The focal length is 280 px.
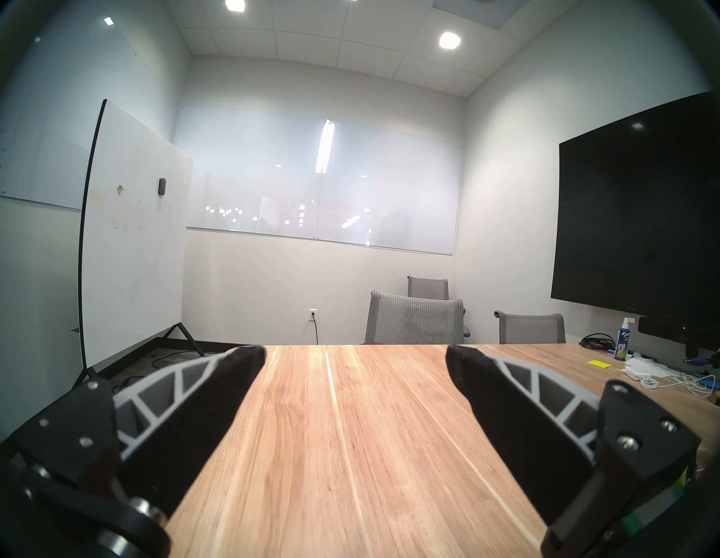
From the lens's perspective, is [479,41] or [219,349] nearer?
[479,41]

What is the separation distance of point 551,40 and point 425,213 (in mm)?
1879

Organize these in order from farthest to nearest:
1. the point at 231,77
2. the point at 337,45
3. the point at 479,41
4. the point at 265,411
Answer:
1. the point at 231,77
2. the point at 337,45
3. the point at 479,41
4. the point at 265,411

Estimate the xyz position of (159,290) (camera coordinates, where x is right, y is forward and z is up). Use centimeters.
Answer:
(-157.9, 201.8, -10.4)

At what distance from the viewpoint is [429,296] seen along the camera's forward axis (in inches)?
110.40

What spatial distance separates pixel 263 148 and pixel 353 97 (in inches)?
42.51

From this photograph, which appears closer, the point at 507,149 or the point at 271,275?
the point at 507,149

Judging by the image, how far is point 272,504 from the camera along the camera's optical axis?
29.9 centimetres

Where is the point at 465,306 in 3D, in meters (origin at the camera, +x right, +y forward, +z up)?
(1.068, 2.690, -0.284)

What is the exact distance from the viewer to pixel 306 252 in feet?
8.952

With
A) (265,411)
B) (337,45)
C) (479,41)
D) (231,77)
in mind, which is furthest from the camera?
(231,77)

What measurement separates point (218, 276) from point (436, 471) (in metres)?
2.695

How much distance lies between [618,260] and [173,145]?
9.723 ft

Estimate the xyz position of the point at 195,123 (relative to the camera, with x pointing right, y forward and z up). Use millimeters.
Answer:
(-1630, 2463, 1534)

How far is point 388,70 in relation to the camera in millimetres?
2597

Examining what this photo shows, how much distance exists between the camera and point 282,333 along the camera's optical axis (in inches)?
107.80

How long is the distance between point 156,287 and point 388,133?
102.29 inches

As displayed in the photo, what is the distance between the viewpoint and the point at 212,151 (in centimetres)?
251.4

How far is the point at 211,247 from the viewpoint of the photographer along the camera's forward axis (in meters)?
2.580

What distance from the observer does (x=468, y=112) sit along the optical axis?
9.327 feet

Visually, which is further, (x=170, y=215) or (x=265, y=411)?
(x=170, y=215)

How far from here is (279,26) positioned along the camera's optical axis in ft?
6.742

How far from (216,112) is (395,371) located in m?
2.985
